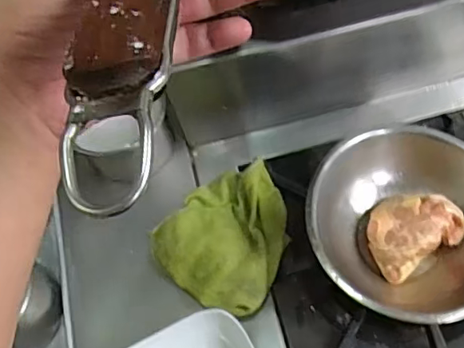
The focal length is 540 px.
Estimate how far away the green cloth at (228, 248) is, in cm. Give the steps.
Opposite edges: (180, 288), (279, 190)
True size ≈ 15.2 cm
Size in pixels = √((279 − 180)² + (288 − 190)²) = 139 px
Distance from the camera = focal length × true size ÷ size in pixels = 540 × 15.2 ÷ 139 = 59.1 cm
